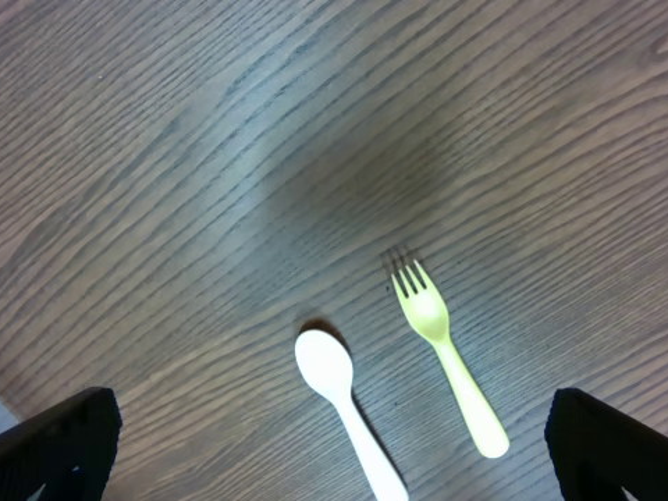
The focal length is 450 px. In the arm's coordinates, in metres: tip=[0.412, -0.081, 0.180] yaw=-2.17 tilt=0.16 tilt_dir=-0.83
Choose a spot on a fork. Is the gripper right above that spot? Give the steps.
Fork: at (423, 306)
Where the gripper would land: (317, 223)
Gap right in the image ≈ 0.067 m
Gap up in the image ≈ -0.052 m
Image right, in the arm's axes = (cos(yaw), sin(yaw)) = (cos(-2.17), sin(-2.17)) = (-0.564, -0.826)
Image up, in the arm's axes = (-sin(yaw), cos(yaw)) = (0.826, -0.564)
Move = gap right * image right + gap up * image up = 0.067 * (-0.564, -0.826) + (-0.052) * (0.826, -0.564) = (-0.081, -0.026) m
Goal = tip + move = (0.412, -0.081) + (-0.081, -0.026) = (0.331, -0.107) m
Length of the move = sqrt((-0.081)^2 + (-0.026)^2) = 0.085 m
Lined up (within 0.02 m)? 0.085 >= 0.02, so no
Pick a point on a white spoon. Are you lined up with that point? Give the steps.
White spoon: at (322, 355)
Where the gripper would land: (317, 223)
Gap right in the image ≈ 0.003 m
Gap up in the image ≈ -0.086 m
Image right, in the arm's axes = (cos(yaw), sin(yaw)) = (cos(-2.17), sin(-2.17)) = (-0.564, -0.826)
Image up, in the arm's axes = (-sin(yaw), cos(yaw)) = (0.826, -0.564)
Move = gap right * image right + gap up * image up = 0.003 * (-0.564, -0.826) + (-0.086) * (0.826, -0.564) = (-0.073, 0.046) m
Goal = tip + move = (0.412, -0.081) + (-0.073, 0.046) = (0.339, -0.035) m
Length of the move = sqrt((-0.073)^2 + 0.046^2) = 0.086 m
Lined up (within 0.02 m)? 0.086 >= 0.02, so no
